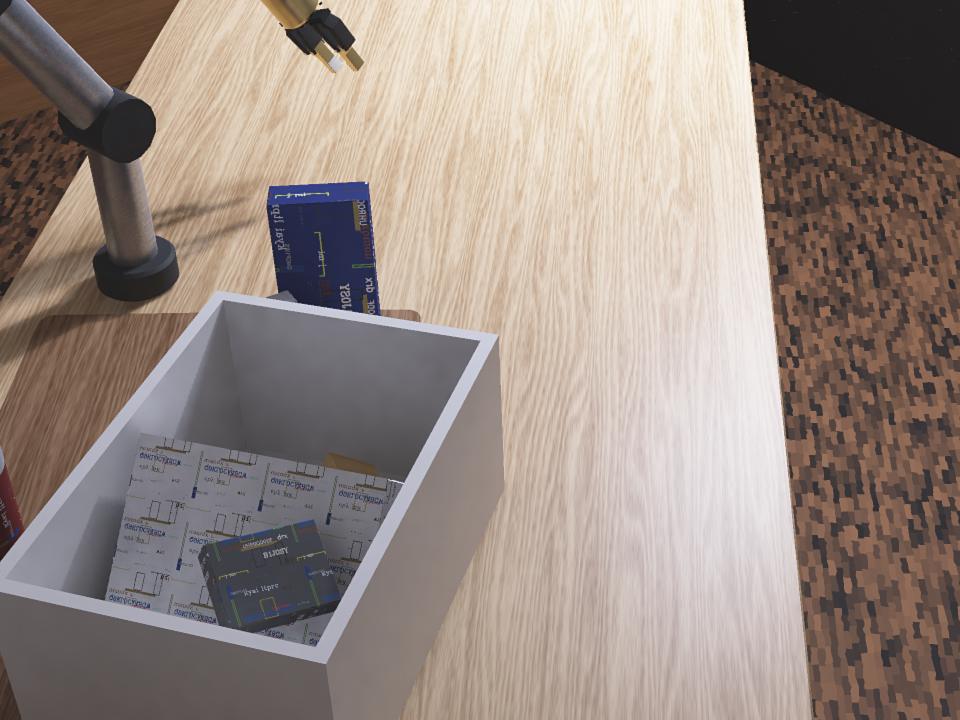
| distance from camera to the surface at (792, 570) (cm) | 131 |
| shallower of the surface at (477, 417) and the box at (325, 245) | surface at (477, 417) |
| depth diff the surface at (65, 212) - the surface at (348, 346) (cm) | 48 |
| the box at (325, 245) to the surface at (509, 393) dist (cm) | 23 |
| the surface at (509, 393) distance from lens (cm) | 152 |
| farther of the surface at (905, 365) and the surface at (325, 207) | surface at (905, 365) |
